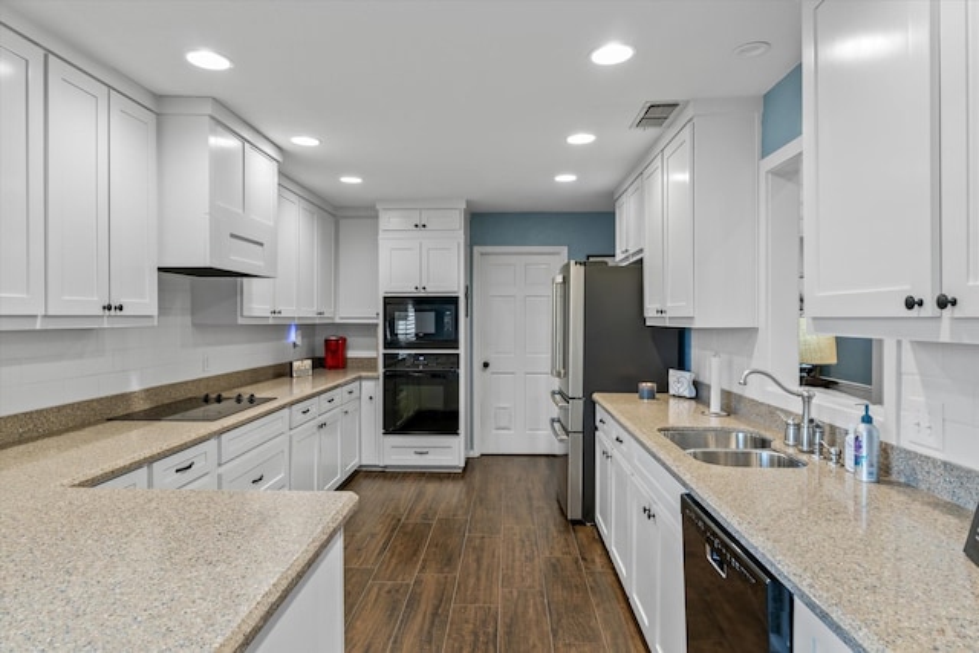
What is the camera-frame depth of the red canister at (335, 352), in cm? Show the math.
Opposite edges: (335, 335), (335, 370)
Physical size parallel to the image plane ≈ 33.3 cm
Size in the image = 370 − 335 = 35 px
Focal length ≈ 540 px
Depth = focal length × physical size ÷ size in the image = 540 × 33.3 ÷ 35 = 513.8 cm
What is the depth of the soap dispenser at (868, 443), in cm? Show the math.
Opposite edges: (867, 403), (866, 482)
Physical size parallel to the image plane ≈ 24.2 cm
Size in the image = √((867 − 866)² + (482 − 403)²) = 79 px
Depth = focal length × physical size ÷ size in the image = 540 × 24.2 ÷ 79 = 165.4 cm
